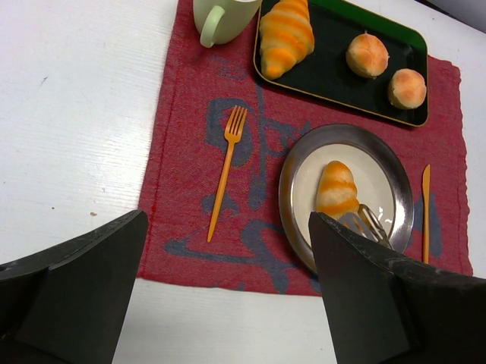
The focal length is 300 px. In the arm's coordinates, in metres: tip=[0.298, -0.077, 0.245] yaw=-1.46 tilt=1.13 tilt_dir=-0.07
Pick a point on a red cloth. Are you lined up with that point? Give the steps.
Red cloth: at (248, 255)
Spot straight below the gripper: (169, 235)
Error right in the image: about 0.100 m
Error up in the image: about -0.024 m
Image right, in the arm's axes = (cos(yaw), sin(yaw)) = (cos(-1.46), sin(-1.46)) = (0.111, -0.994)
Image up, in the arm's axes = (-sin(yaw), cos(yaw)) = (0.994, 0.111)
Move = error right * image right + error up * image up = 0.100 * (0.111, -0.994) + (-0.024) * (0.994, 0.111) = (-0.013, -0.102) m
New position = tip + move = (0.298, -0.077) + (-0.013, -0.102) = (0.285, -0.179) m
Length of the move = sqrt((-0.013)^2 + (-0.102)^2) = 0.103 m
Lined up (within 0.02 m)? 0.103 >= 0.02, so no
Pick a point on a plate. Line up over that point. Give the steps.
Plate: at (382, 182)
Spot straight below the gripper: (169, 235)
Error right in the image: about 0.309 m
Error up in the image: about 0.084 m
Image right, in the arm's axes = (cos(yaw), sin(yaw)) = (cos(-1.46), sin(-1.46)) = (0.111, -0.994)
Image up, in the arm's axes = (-sin(yaw), cos(yaw)) = (0.994, 0.111)
Move = error right * image right + error up * image up = 0.309 * (0.111, -0.994) + 0.084 * (0.994, 0.111) = (0.118, -0.298) m
New position = tip + move = (0.298, -0.077) + (0.118, -0.298) = (0.416, -0.375) m
Length of the move = sqrt(0.118^2 + (-0.298)^2) = 0.321 m
Already lined up (within 0.02 m)? 0.321 >= 0.02, so no
